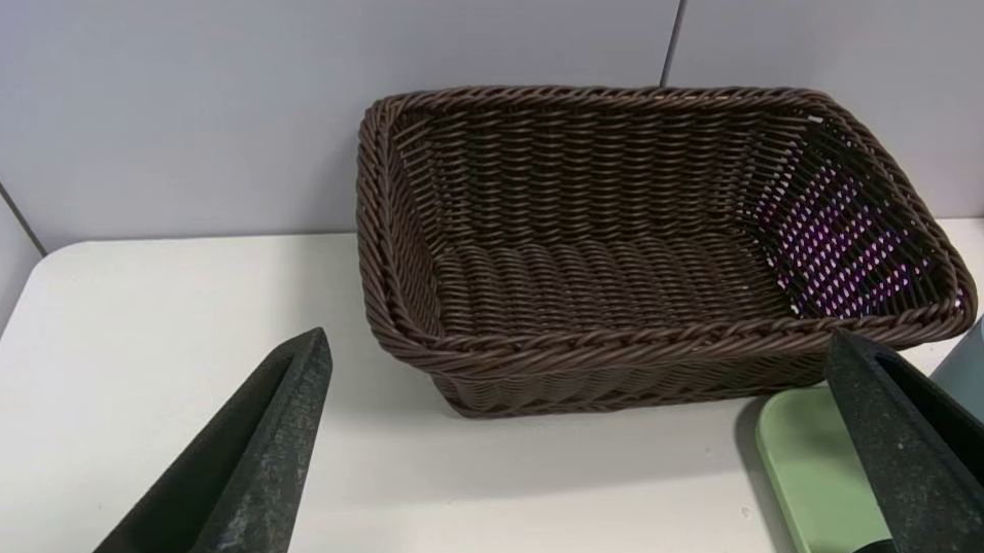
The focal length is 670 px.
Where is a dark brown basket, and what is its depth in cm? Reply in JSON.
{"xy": [631, 240], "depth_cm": 45.9}
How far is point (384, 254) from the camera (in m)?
0.307
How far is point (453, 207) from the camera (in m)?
0.425
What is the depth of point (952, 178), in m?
0.490
